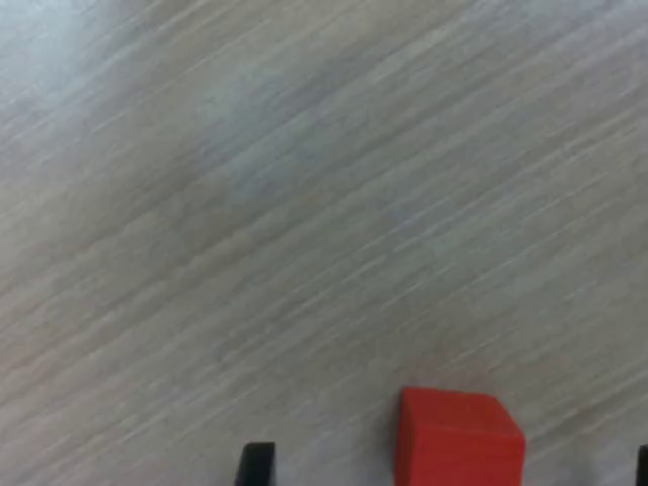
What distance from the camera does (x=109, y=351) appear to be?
167mm

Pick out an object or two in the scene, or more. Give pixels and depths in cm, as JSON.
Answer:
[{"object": "red cube", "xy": [460, 437], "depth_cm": 13.9}]

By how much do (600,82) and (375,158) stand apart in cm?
5.8

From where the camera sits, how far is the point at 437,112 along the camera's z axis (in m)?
0.157

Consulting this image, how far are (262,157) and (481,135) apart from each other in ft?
0.184

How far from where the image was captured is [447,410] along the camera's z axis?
0.151m

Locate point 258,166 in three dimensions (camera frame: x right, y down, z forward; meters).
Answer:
(-0.017, -0.020, 0.160)

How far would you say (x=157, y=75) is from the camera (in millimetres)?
158

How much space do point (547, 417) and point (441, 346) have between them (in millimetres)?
34

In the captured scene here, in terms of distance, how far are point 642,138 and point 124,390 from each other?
14.9 centimetres

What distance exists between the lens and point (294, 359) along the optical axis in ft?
0.543

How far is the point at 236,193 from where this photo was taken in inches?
6.32

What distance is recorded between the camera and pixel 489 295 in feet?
0.532

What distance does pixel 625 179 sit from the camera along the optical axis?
0.518 feet

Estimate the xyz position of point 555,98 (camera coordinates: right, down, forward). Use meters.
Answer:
(0.058, -0.037, 0.156)
